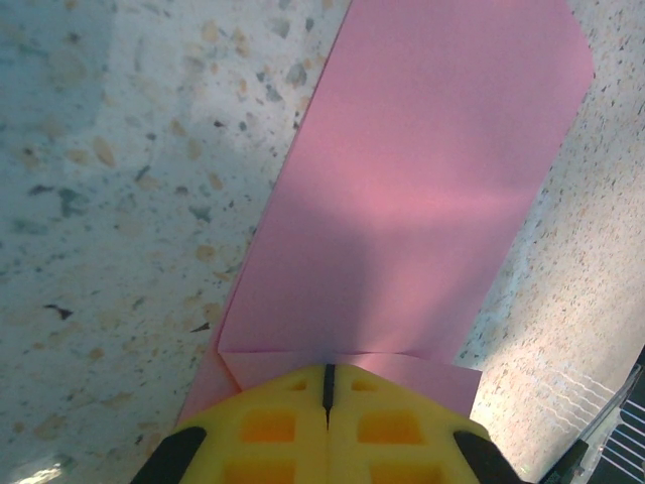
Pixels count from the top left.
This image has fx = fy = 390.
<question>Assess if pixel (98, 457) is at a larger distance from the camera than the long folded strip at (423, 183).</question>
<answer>no</answer>
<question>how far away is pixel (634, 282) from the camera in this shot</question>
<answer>Maybe 29.9cm.</answer>
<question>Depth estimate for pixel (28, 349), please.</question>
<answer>Somewhere near 5.1cm.</answer>
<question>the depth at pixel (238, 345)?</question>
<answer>Maybe 7.4cm.</answer>
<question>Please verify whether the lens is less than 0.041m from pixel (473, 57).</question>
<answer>no</answer>
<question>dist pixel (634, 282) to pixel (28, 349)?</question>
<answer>roughly 37.4cm</answer>
